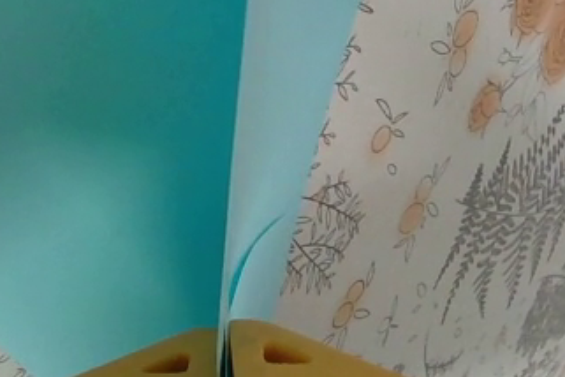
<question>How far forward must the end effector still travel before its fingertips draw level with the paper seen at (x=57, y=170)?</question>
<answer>0.027 meters.</answer>
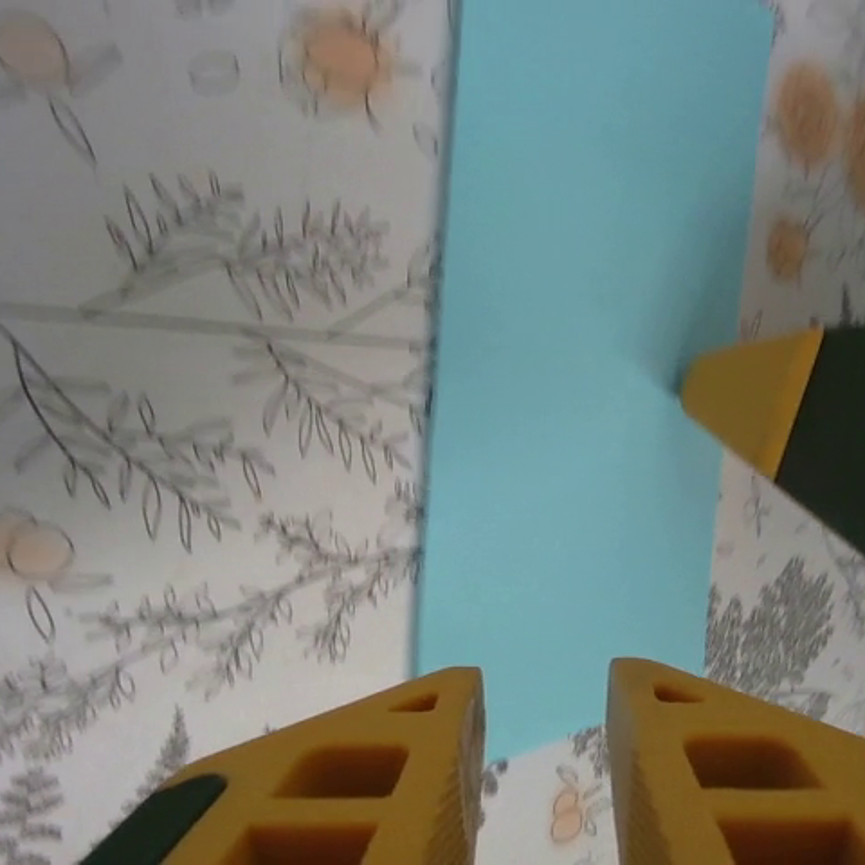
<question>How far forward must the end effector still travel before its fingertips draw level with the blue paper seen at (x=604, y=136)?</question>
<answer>0.112 meters.</answer>
